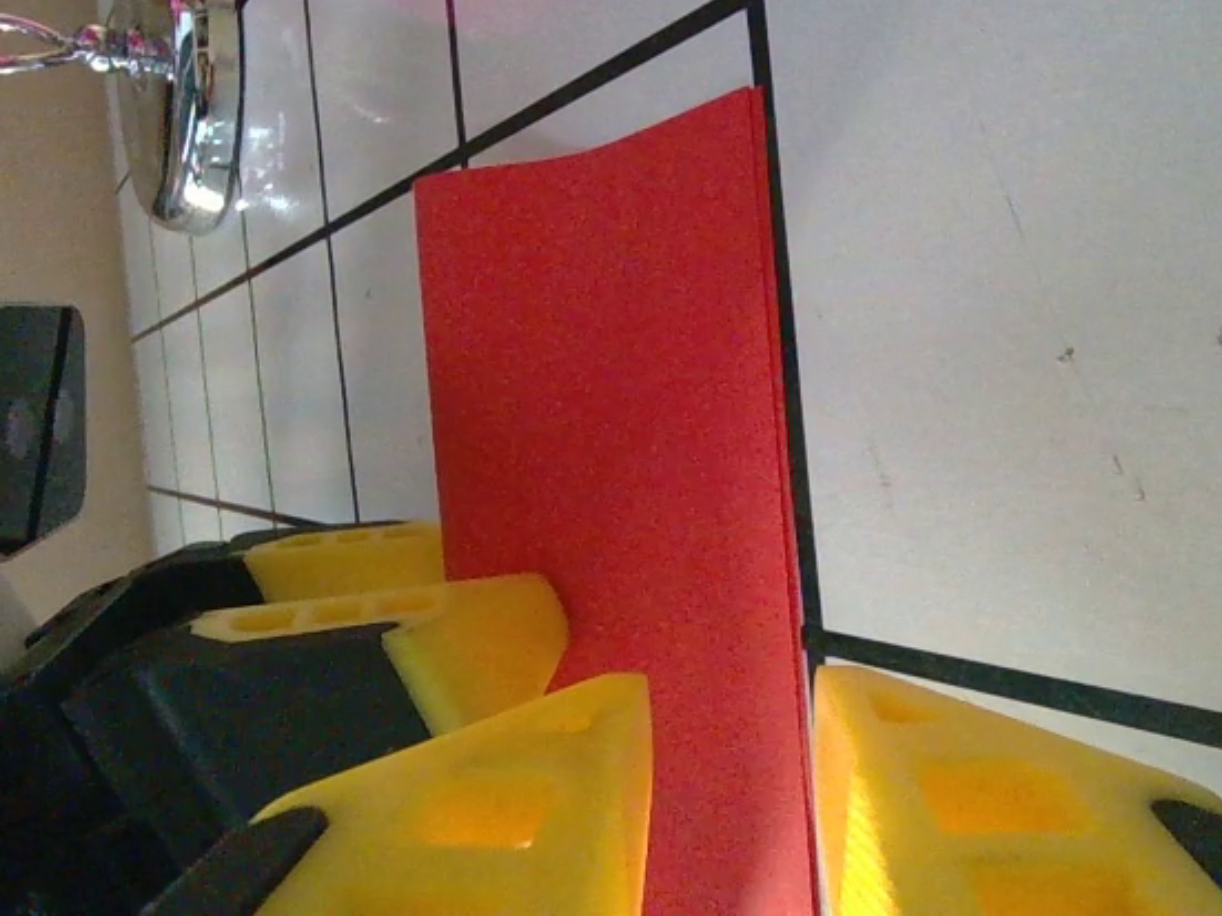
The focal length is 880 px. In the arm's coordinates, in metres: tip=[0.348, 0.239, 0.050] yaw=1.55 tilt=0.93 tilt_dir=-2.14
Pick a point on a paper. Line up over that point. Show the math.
Paper: pixel (599, 362)
Going straight down, the gripper lands at: (940, 638)
Gap right in the picture ≈ -0.073 m
Gap up in the picture ≈ 0.038 m
Picture right, in the arm's axes = (cos(yaw), sin(yaw)) = (cos(1.55), sin(1.55)) = (0.021, 1.000)
Picture up, in the arm's axes = (-sin(yaw), cos(yaw)) = (-1.000, 0.021)
Move = gap right * picture right + gap up * picture up = -0.073 * (0.021, 1.000) + 0.038 * (-1.000, 0.021) = (-0.040, -0.072) m
Target = tip + move = (0.348, 0.239) + (-0.040, -0.072) = (0.308, 0.167) m
Length of the move = sqrt((-0.040)^2 + (-0.072)^2) = 0.082 m
Already lined up (within 0.02 m)? 0.082 >= 0.02, so no
